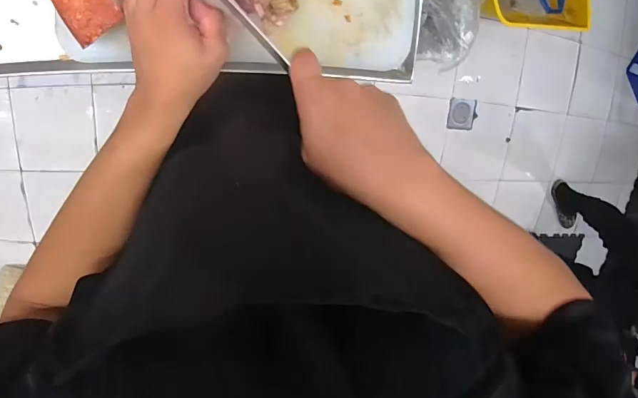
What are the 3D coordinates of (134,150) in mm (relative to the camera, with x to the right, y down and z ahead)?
(-155, -41, 348)

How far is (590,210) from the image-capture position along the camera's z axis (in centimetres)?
185.8

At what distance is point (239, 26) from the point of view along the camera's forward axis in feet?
1.262

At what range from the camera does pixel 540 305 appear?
29.6cm

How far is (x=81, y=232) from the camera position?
0.328 m

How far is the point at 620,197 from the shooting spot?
1.890 m

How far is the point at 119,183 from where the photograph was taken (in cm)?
34.2

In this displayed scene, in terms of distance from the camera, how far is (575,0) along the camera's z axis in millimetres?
1084

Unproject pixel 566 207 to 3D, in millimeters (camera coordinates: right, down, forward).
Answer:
(1157, 49, 1800)

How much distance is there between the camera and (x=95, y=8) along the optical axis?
0.322m

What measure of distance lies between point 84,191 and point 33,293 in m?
0.100

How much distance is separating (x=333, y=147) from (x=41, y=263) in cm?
25.9

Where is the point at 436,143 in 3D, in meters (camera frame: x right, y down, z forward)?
(0.431, -0.196, 1.551)

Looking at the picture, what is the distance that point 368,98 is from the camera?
31.8cm
